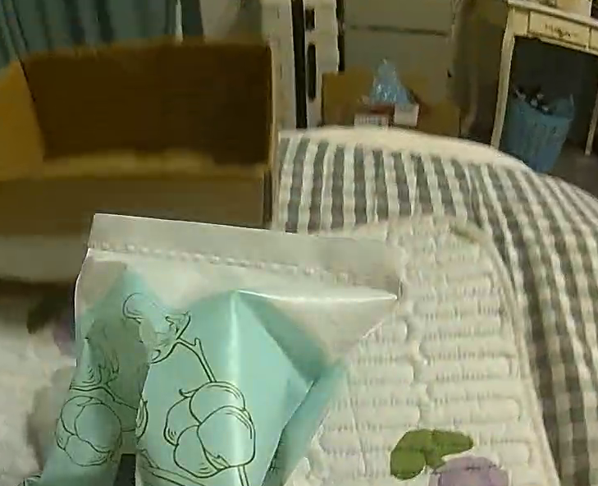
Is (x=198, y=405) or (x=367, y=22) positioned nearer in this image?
(x=198, y=405)

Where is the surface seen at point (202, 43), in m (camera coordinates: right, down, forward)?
(-0.070, -0.165, 0.385)

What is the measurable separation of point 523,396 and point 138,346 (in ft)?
0.835

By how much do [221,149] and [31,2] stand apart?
2007mm

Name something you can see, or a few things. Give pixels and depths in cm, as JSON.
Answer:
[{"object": "quilt", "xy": [475, 314], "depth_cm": 31.7}]

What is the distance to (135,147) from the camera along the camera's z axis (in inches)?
17.49

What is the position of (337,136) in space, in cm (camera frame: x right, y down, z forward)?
(4.9, -12.8, 60.3)

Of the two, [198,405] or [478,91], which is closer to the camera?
[198,405]

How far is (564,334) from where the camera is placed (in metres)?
0.295

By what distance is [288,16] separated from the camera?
1593 mm

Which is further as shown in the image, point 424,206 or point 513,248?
point 424,206

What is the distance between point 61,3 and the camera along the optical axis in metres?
1.879

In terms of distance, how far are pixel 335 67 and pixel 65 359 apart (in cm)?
162.5

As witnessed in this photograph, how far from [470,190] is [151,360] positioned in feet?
1.211

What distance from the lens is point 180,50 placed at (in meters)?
0.387

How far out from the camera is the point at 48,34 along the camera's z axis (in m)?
1.937

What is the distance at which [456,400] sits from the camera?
0.277 metres

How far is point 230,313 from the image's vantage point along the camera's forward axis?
0.101 meters
